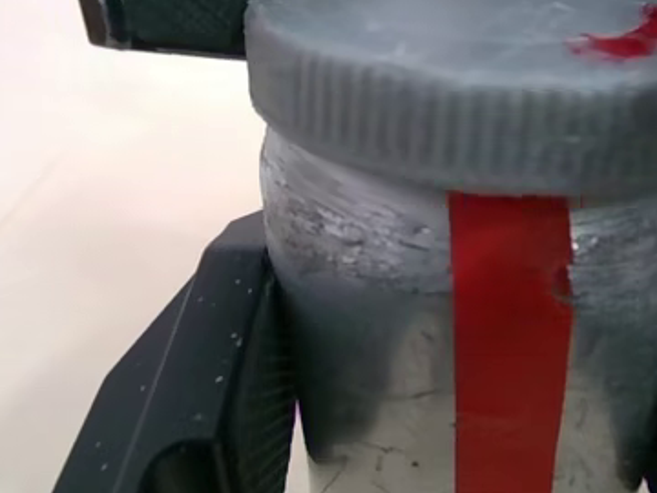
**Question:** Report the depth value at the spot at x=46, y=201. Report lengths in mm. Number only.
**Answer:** 371

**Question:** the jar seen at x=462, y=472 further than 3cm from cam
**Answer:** Yes

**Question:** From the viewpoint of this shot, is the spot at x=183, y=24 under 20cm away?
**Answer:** Yes

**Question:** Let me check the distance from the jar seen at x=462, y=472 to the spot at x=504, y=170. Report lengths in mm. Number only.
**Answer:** 33

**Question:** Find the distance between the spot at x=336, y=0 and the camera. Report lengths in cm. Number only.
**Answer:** 6.4

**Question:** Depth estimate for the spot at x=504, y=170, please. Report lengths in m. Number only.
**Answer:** 0.054

